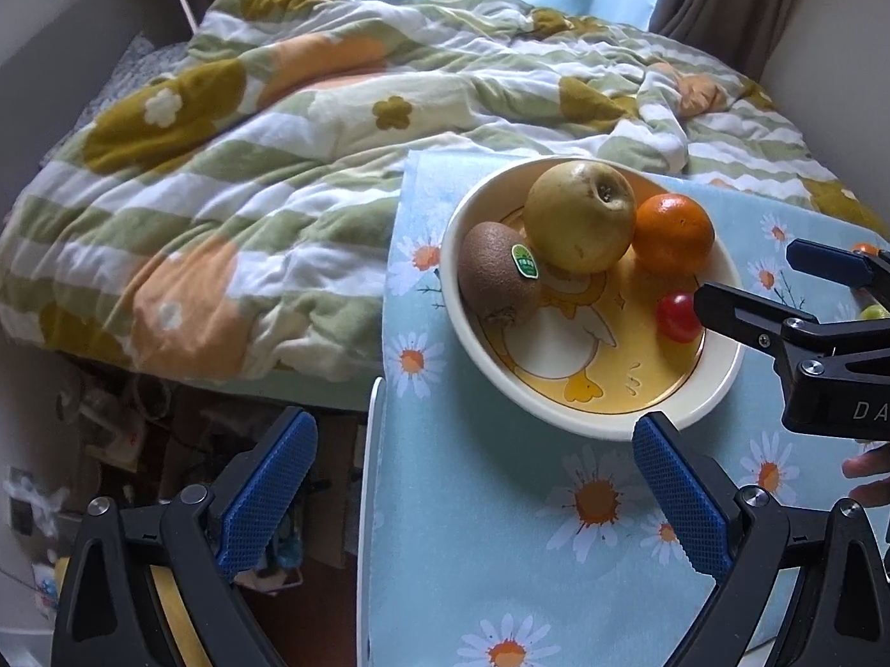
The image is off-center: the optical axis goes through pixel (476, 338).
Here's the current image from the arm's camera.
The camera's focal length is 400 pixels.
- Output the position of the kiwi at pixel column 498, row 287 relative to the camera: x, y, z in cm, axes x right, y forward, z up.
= (1.1, 20.0, 0.7)
